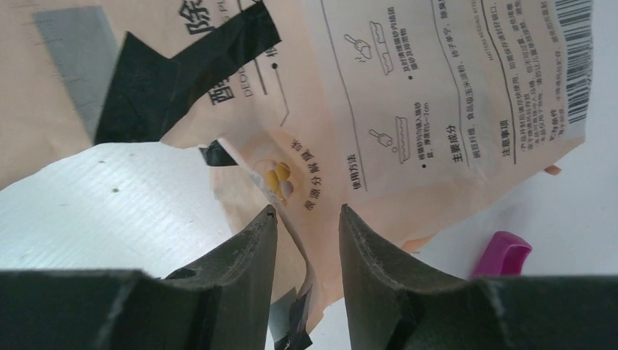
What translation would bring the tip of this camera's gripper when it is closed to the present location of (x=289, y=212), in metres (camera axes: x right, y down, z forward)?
(-0.008, 0.000, -0.006)

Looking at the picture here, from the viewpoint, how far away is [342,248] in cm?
13.0

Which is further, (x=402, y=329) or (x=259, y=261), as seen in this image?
(x=259, y=261)

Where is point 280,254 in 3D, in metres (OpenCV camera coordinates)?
(-0.014, 0.036, 0.142)

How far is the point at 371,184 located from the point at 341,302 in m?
0.133

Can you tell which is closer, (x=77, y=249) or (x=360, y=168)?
(x=360, y=168)

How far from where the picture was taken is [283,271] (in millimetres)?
142

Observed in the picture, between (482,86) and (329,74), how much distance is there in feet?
0.250

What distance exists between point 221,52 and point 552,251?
31.3 cm

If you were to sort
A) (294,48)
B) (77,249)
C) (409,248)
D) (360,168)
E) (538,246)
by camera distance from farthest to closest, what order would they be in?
1. (538,246)
2. (77,249)
3. (409,248)
4. (360,168)
5. (294,48)

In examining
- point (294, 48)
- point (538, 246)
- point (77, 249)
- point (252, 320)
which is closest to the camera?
point (252, 320)

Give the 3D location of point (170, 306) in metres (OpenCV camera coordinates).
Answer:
(-0.019, 0.017, 0.041)

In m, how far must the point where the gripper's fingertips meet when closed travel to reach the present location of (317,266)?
0.030

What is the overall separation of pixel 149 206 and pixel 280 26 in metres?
0.145

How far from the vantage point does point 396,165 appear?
0.153 m

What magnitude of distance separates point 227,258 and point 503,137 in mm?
145

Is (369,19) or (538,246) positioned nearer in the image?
(369,19)

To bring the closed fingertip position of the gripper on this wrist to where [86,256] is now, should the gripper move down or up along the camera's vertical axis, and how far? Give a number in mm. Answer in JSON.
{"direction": "down", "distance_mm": 36}

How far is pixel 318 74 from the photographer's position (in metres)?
0.134

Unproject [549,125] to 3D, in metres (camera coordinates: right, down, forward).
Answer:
(0.122, -0.025, 0.160)

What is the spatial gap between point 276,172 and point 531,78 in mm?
132

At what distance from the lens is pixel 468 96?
0.492ft

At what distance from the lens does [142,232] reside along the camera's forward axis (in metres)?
0.206

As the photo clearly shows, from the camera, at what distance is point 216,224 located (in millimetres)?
213

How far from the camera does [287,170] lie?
0.457 feet

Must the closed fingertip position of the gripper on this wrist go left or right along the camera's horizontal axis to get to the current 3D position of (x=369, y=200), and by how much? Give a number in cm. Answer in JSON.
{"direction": "right", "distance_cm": 3.0}

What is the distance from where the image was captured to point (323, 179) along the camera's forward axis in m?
0.145
